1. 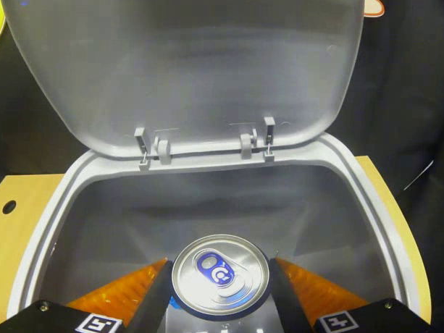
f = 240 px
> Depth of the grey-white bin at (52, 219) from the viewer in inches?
The grey-white bin at (52, 219) is at a depth of 4.6 inches.
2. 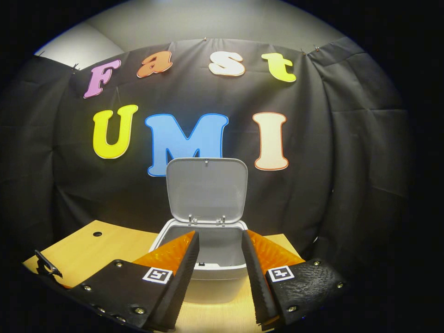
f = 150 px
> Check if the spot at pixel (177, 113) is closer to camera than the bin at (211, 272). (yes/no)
no
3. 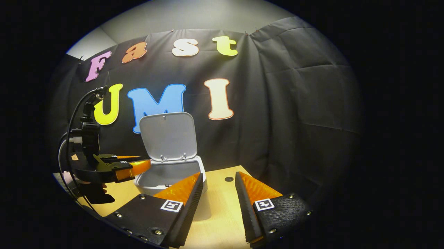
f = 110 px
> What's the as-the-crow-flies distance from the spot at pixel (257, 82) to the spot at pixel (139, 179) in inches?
The actual distance between the spot at pixel (257, 82) and the spot at pixel (139, 179) is close to 36.3 inches.
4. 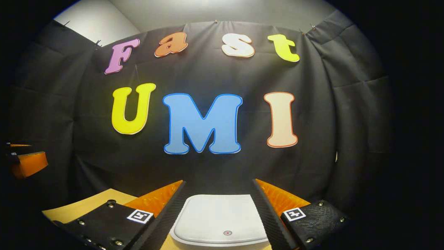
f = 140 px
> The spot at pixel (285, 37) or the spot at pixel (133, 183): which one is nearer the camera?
Between the spot at pixel (133, 183) and the spot at pixel (285, 37), the nearer to the camera turns out to be the spot at pixel (133, 183).
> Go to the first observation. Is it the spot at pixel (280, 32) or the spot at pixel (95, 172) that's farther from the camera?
Of the spot at pixel (280, 32) and the spot at pixel (95, 172), the one farther from the camera is the spot at pixel (95, 172).
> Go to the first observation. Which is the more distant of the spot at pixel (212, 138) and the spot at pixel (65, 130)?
Comparing the spot at pixel (65, 130) and the spot at pixel (212, 138), the more distant object is the spot at pixel (65, 130).
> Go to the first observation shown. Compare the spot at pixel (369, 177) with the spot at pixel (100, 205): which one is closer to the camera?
Of the spot at pixel (369, 177) and the spot at pixel (100, 205), the lower depth value goes to the spot at pixel (100, 205).
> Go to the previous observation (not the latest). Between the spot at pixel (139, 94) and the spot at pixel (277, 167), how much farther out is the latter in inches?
The depth gap between the spot at pixel (139, 94) and the farther spot at pixel (277, 167) is 8.2 inches.
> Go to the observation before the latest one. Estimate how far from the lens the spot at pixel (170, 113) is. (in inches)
The photo places the spot at pixel (170, 113) at a depth of 13.2 inches.
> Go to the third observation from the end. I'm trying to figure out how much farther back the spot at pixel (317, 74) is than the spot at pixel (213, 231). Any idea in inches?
The spot at pixel (317, 74) is farther from the camera than the spot at pixel (213, 231) by 11.5 inches.
